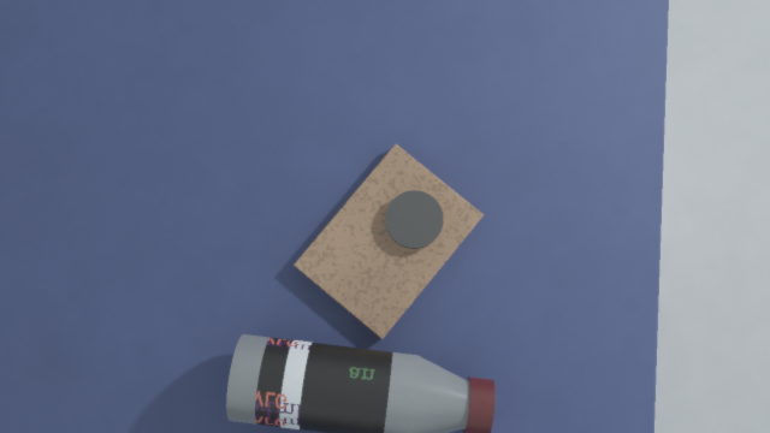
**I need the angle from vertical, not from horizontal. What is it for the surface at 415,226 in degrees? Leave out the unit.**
90

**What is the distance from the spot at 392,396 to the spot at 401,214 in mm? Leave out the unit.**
102

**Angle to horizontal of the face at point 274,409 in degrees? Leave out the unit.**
31

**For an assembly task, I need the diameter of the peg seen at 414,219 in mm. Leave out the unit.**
33

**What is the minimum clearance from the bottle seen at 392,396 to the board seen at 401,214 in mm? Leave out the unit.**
9

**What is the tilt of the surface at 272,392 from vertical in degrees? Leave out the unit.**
82

